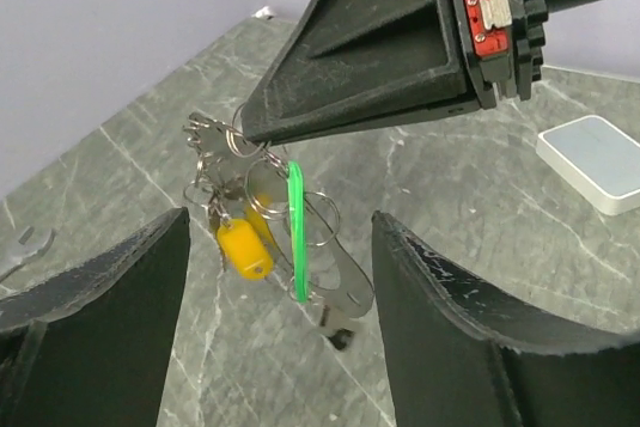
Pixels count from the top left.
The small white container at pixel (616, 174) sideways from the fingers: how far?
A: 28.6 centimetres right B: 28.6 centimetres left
A

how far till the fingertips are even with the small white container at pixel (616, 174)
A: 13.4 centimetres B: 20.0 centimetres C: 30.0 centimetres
B

